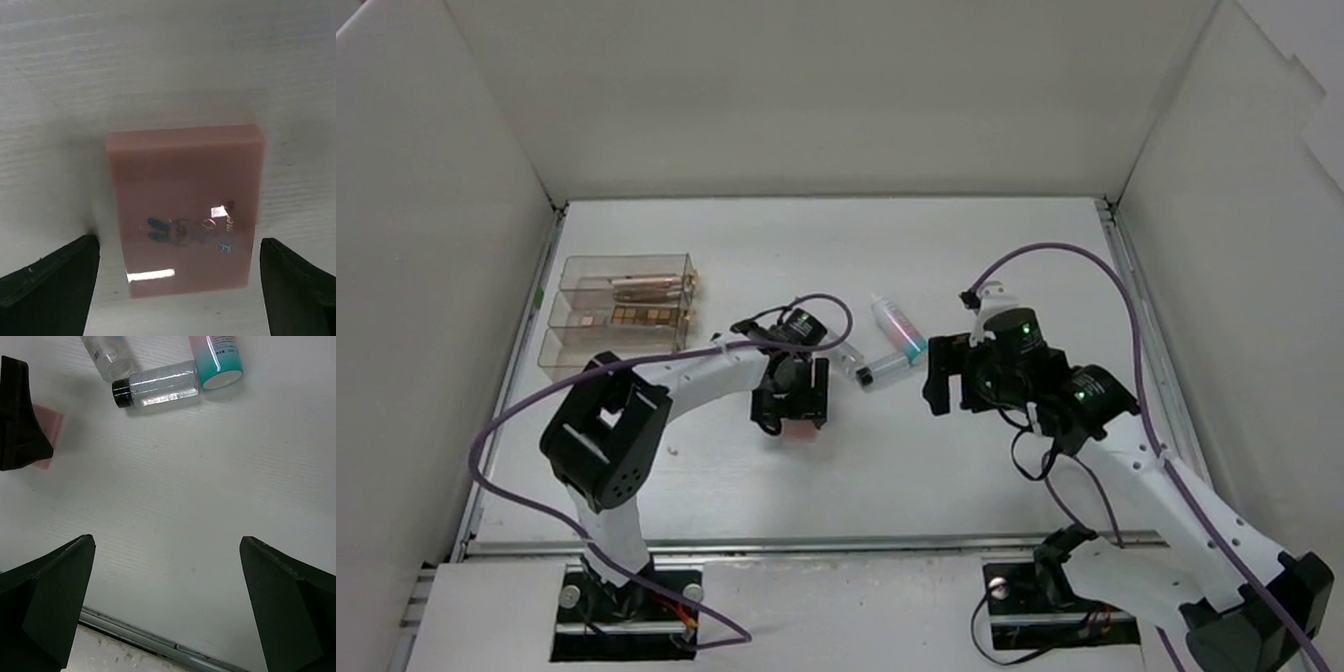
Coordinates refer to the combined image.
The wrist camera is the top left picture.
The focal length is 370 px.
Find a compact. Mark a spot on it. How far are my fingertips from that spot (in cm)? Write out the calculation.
Where the fingertips would meet: at (177, 243), depth ≈ 14.9 cm
Compact: at (185, 210), depth ≈ 13.0 cm
Ahead = object depth - fingertip depth = 13.0 - 14.9 = -1.9 cm
Right of the fingertips ≈ 0.4 cm
Down from the fingertips ≈ -1.4 cm
Straight-line distance = sqrt(ahead^2 + right^2 + down^2) = sqrt((-1.9)^2 + 0.4^2 + (-1.4)^2) = 2.4 cm
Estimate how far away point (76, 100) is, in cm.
11.0
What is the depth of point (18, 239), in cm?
13.9
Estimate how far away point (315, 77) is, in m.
0.115
